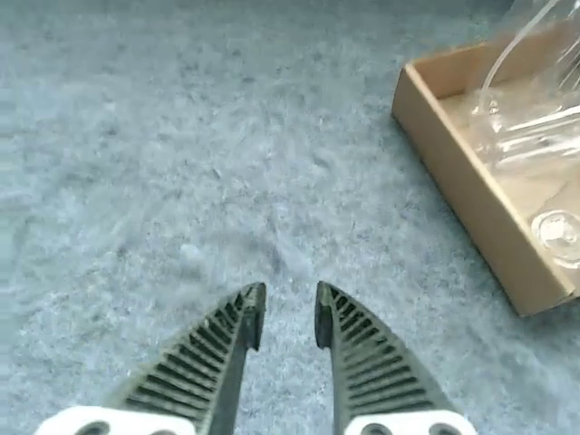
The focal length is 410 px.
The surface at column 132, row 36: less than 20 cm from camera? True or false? false
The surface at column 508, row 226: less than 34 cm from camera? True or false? true
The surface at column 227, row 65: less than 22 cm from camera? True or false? false
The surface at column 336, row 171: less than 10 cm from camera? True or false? false
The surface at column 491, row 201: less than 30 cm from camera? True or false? true
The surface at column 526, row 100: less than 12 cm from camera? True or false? false
